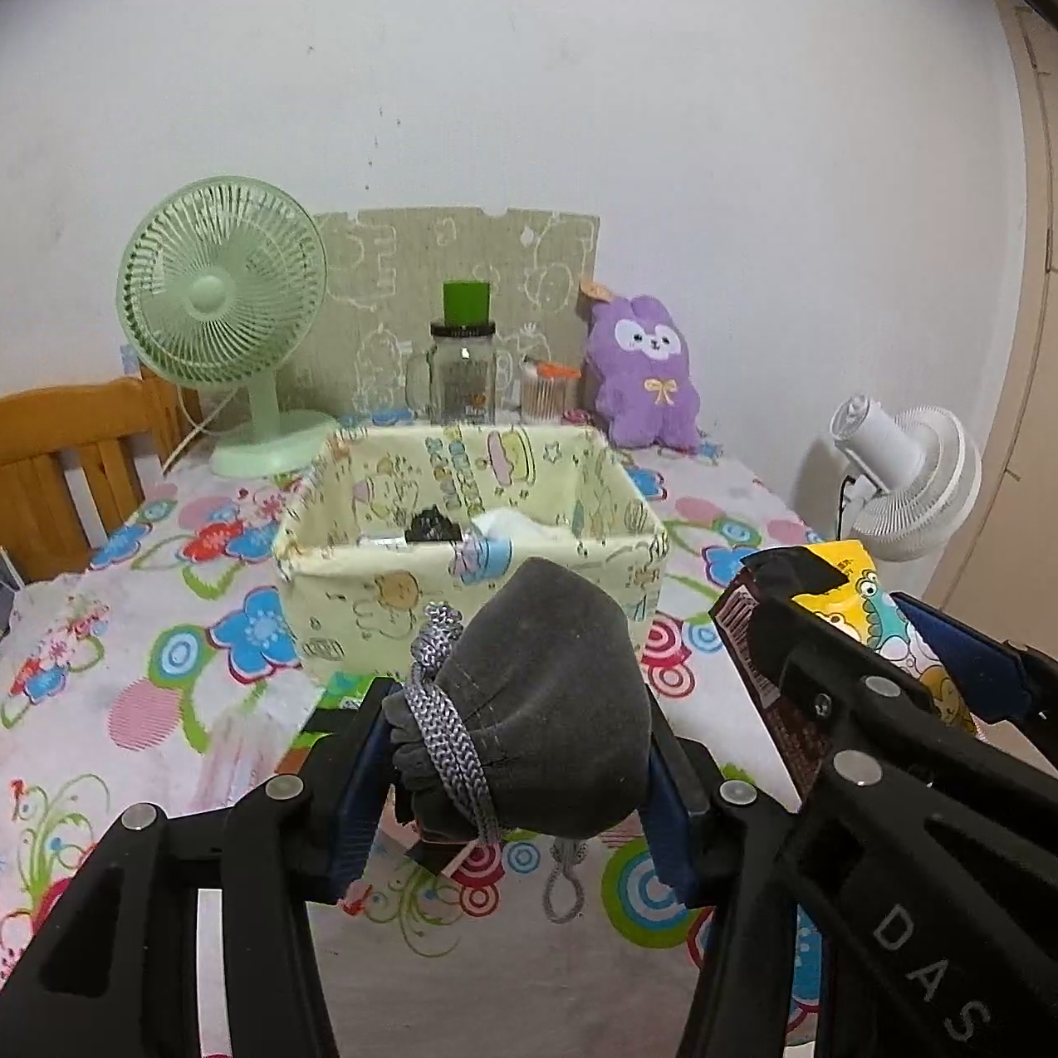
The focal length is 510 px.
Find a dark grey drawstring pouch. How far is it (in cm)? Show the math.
Location: (541, 681)
Endpoints: (395, 745), (640, 675)
Size in pixels = √((640 - 395)² + (745 - 675)²) = 255 px
Real size ≈ 5.0 cm
Distance from the camera = focal length · real size / size in pixels = 510 · 5.0 / 255 = 10.0 cm
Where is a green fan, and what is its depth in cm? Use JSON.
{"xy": [222, 276], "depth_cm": 34.5}
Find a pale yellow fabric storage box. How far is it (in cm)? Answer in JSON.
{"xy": [351, 599], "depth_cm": 23.3}
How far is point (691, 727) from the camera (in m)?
0.26
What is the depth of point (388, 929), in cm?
16.8
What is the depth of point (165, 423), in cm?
57.2
